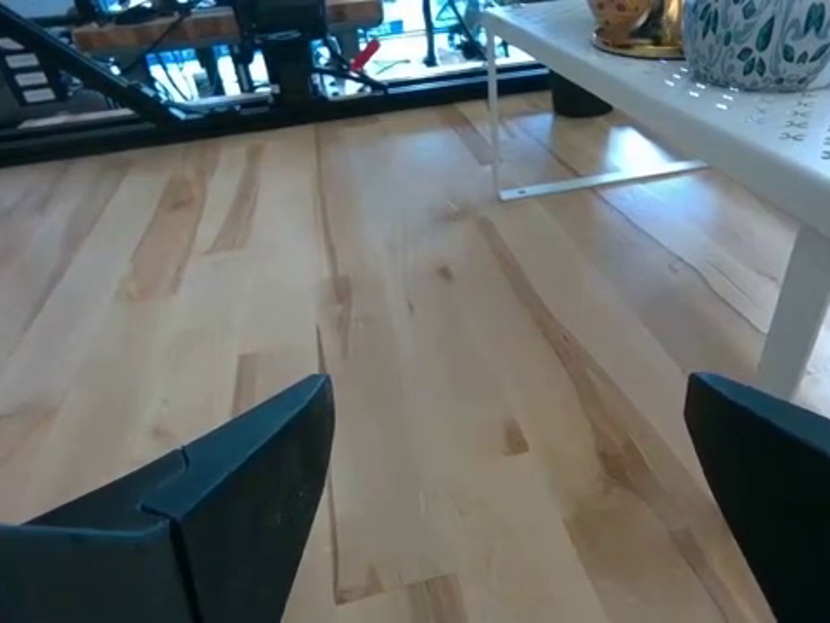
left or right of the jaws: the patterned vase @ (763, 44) right
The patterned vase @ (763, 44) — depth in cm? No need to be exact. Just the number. 18
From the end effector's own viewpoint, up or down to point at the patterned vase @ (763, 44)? up
